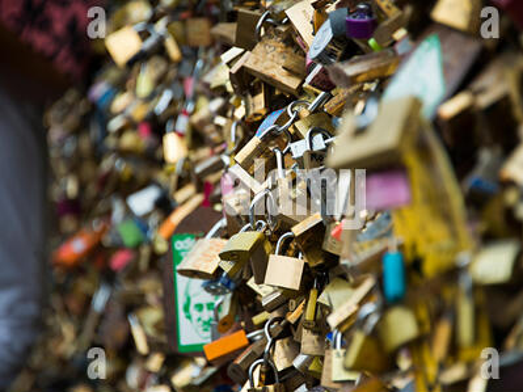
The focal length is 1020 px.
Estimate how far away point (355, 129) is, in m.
0.775
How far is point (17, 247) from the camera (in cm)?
158.3
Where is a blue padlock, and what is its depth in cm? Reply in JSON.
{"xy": [393, 277], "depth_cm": 77.8}
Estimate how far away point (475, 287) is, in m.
0.758
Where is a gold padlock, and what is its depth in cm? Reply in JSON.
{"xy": [283, 269], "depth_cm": 97.8}
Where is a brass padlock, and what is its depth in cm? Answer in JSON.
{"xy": [245, 253], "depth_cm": 100.1}
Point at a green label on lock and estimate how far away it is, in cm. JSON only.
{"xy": [190, 302], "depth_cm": 118.9}
